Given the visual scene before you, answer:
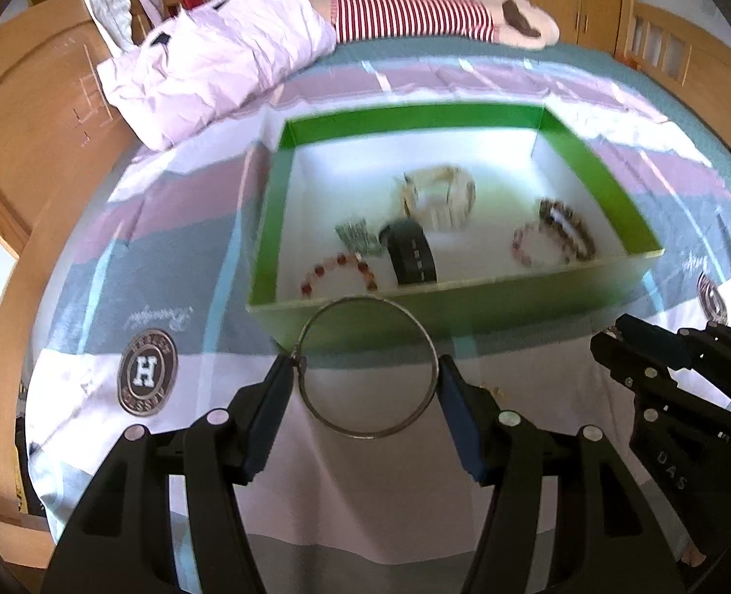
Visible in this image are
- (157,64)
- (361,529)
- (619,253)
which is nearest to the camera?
(361,529)

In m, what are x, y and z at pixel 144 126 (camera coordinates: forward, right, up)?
(0.361, -0.394, 0.298)

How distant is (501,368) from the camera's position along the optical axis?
18.4cm

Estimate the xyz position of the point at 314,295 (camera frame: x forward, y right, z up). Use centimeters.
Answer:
(22.7, -3.9, 0.1)

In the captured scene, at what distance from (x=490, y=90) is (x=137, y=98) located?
65.0 cm

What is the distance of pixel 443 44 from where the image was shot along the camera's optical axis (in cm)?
58.6

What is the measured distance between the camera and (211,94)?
395mm

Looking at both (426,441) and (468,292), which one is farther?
(426,441)

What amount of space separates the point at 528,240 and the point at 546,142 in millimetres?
133

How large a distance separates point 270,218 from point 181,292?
0.438ft

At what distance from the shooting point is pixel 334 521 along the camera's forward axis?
0.145 metres

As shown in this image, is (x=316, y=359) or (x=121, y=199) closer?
(x=316, y=359)

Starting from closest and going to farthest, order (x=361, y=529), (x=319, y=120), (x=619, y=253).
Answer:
1. (x=361, y=529)
2. (x=619, y=253)
3. (x=319, y=120)

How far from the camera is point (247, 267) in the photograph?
0.820ft

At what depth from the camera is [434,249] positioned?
0.780ft

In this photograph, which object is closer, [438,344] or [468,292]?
[468,292]

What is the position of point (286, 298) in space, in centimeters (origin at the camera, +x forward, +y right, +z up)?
(20.4, -5.5, -0.1)

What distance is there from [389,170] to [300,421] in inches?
9.87

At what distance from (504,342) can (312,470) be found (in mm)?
153

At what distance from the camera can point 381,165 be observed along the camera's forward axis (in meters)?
0.296

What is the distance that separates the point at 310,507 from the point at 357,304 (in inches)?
5.15

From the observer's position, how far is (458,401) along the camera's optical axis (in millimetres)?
88

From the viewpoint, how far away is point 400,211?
0.860 feet
